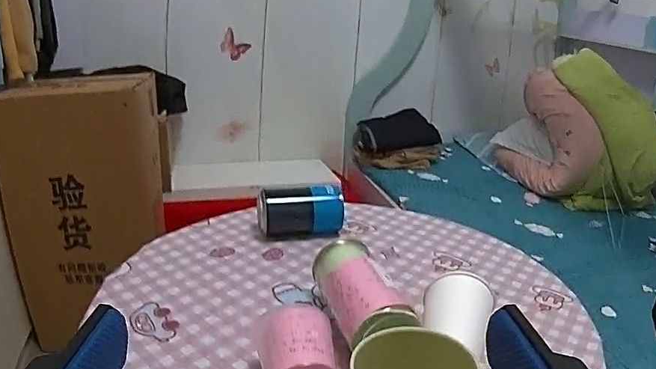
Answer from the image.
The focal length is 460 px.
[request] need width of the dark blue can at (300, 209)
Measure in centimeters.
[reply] 7 cm, roughly.
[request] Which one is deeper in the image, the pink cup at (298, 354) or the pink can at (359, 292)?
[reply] The pink can is the farther one.
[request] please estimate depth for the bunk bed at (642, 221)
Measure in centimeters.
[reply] Roughly 136 cm from the viewpoint.
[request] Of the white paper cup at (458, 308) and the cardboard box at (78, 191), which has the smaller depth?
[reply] The white paper cup is nearer the lens.
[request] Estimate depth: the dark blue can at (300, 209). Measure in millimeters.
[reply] Roughly 610 mm.
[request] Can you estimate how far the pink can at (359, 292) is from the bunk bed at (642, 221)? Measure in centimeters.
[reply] Approximately 153 cm.
